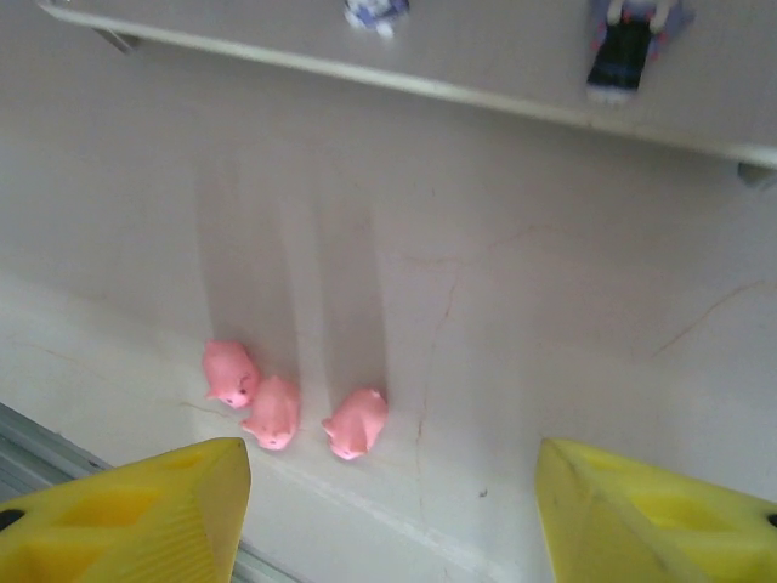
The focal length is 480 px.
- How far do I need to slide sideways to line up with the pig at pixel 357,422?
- 2.0 cm left
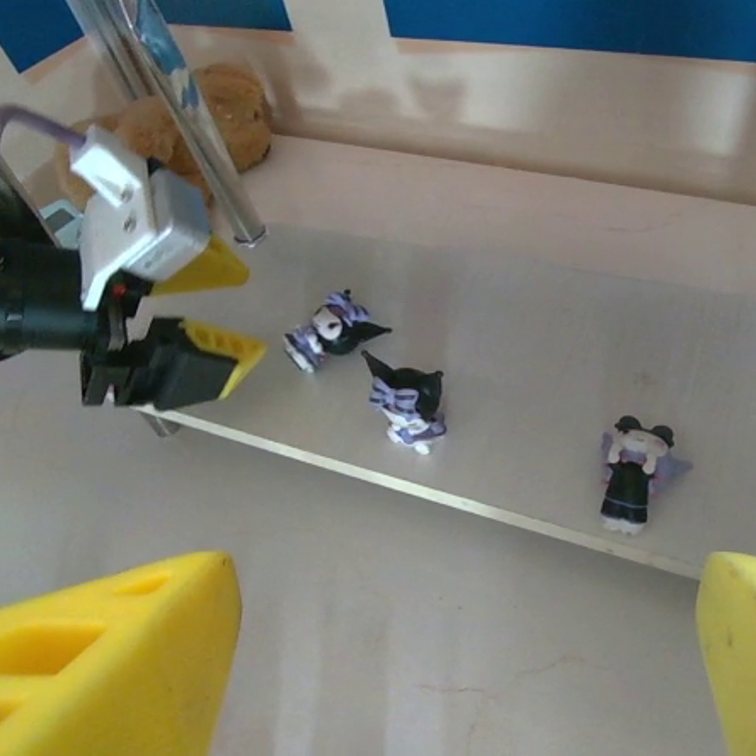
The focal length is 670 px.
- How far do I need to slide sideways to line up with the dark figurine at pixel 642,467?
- 8.9 cm right
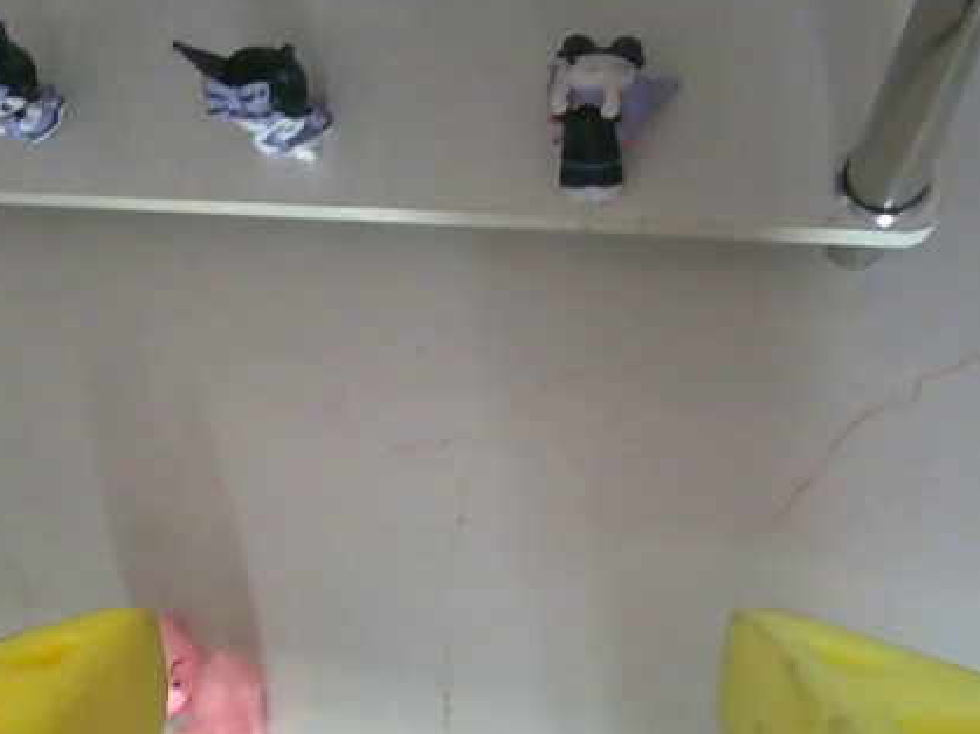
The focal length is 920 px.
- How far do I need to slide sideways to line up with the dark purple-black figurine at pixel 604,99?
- 5.6 cm right
